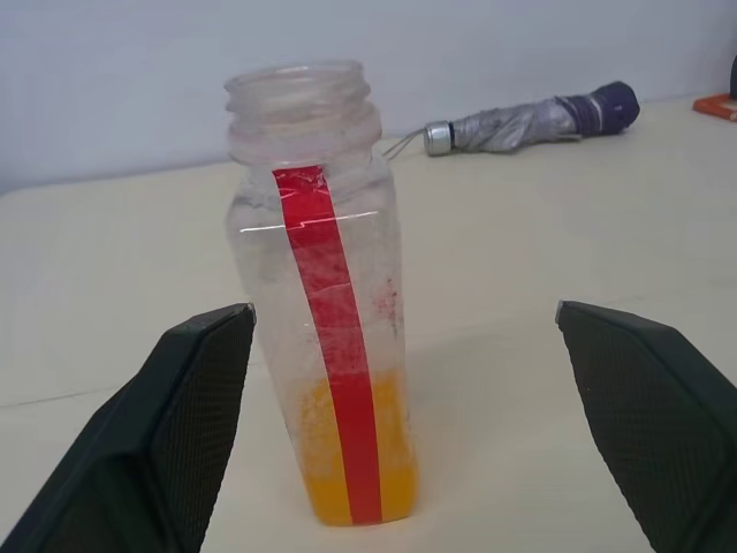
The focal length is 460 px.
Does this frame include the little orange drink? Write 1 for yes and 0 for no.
1
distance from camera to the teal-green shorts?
I'd need a view that shows the teal-green shorts, and this one doesn't.
